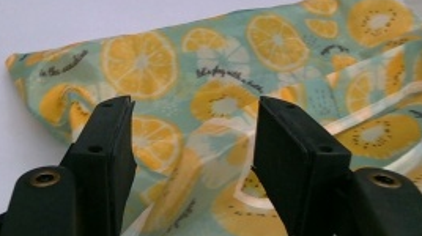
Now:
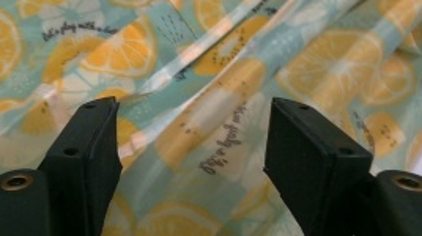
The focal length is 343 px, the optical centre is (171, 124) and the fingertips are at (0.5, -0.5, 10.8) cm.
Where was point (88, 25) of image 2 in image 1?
[235, 75]
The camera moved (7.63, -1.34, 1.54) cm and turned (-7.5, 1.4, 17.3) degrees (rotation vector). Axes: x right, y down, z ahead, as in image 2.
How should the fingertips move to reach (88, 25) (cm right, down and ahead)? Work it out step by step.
Same point in image 1: (235, 75)
Lens distortion: small
Corrected for the turn = (235, 75) rotated by (7.5, -1.4, -17.3) degrees = (204, 13)
Shift in x = 204 − 88 = 116 px
Pixels from centre = 204 − 171 = 33 px
Depth = (focal length × move right − pixels from centre × move ahead) ÷ shift = (343 × 7.63 − 33 × 1.54) ÷ 116 = (2617.09 − 50.82) ÷ 116 = 2566.27 ÷ 116 = 22.1 cm
Right of the camera = (x − centre x) × depth ÷ focal length = (88 − 171) × 22.1 ÷ 343 = -5.3 cm
Down from the camera = (y − centre y) × depth ÷ focal length = (25 − 124) × 22.1 ÷ 343 = -6.4 cm
From the fingertips = (right, down, depth) − fingertips = (-5.3, -6.4, 22.1) − (0.5, -0.5, 10.8) = (-5.8, -5.9, 11.3) cm
Would the fingertips close on that exact spot? no
